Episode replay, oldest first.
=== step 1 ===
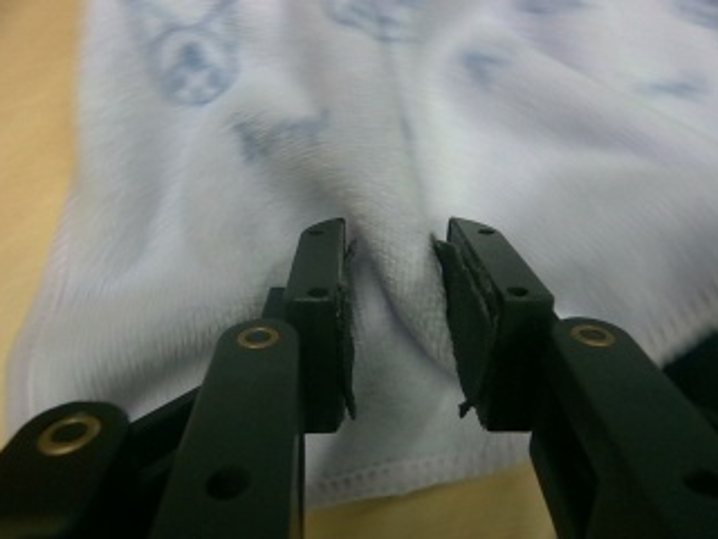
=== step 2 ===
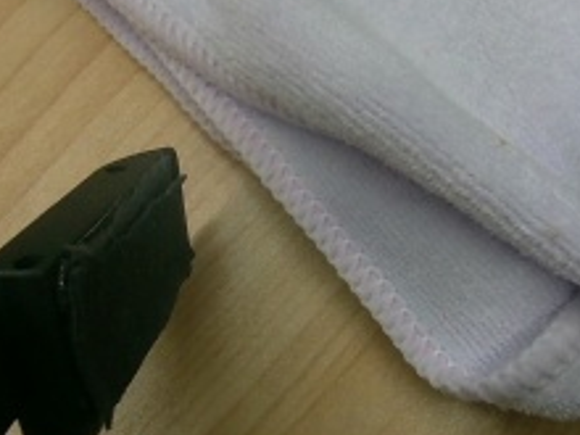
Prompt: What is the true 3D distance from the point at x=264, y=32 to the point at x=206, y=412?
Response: 6 centimeters

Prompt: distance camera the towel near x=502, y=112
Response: 10 centimeters

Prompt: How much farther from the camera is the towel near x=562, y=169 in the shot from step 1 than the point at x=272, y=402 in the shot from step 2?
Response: 4 centimeters

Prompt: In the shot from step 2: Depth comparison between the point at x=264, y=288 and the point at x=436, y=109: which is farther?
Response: The point at x=264, y=288

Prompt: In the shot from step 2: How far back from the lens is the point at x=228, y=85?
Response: 10 centimeters

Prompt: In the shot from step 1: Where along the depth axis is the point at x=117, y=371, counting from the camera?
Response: 12 centimeters

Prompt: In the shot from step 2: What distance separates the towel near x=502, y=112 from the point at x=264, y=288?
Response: 5 centimeters

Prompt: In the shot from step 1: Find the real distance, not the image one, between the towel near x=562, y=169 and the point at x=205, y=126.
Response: 11 centimeters

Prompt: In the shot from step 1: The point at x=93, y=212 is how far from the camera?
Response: 14 centimeters

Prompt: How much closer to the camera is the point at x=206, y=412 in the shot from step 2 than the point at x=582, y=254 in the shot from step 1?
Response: 3 centimeters

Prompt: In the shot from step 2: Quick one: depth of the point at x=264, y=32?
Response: 9 centimeters

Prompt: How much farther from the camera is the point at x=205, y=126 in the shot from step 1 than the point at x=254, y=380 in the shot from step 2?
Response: 5 centimeters

